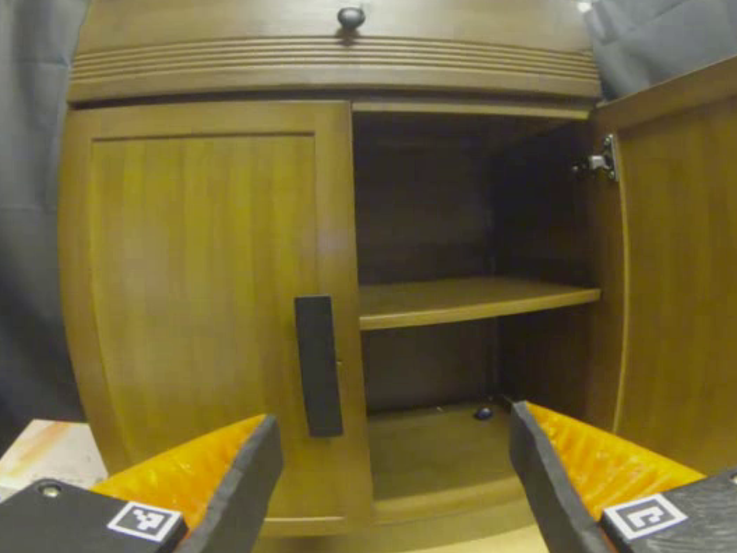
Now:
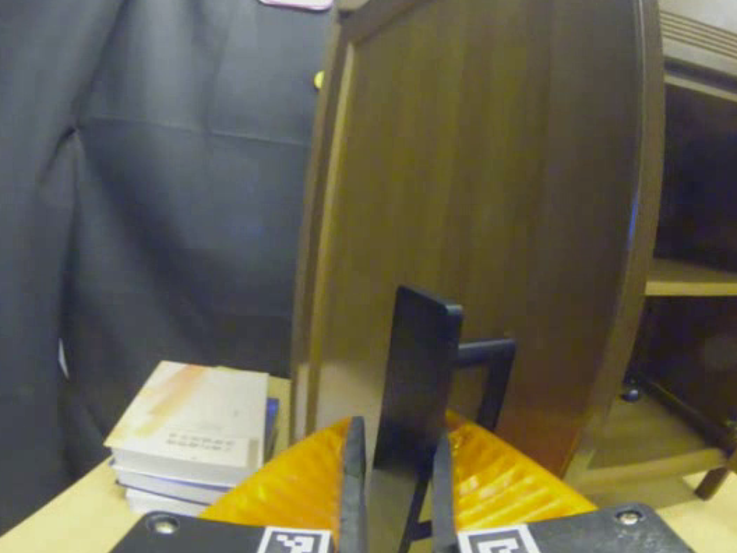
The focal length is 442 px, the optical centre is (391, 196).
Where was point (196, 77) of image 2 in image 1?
[26, 155]
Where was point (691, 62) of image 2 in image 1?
[405, 80]
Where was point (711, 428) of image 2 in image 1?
hidden
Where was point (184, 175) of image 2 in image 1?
[29, 251]
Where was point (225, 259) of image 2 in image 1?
hidden
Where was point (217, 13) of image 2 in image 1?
[46, 91]
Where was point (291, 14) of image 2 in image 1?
hidden
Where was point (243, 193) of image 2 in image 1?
hidden
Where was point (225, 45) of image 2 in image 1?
[48, 120]
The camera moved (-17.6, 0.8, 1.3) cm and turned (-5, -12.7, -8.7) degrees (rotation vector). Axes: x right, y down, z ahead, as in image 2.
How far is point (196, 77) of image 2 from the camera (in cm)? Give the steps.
Same point in image 1: (26, 155)
Lens distortion: too large to triangulate
Depth by eye ≈ 85.0 cm
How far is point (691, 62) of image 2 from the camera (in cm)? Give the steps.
Same point in image 1: (405, 80)
Lens distortion: too large to triangulate
Depth by eye ≈ 33.7 cm
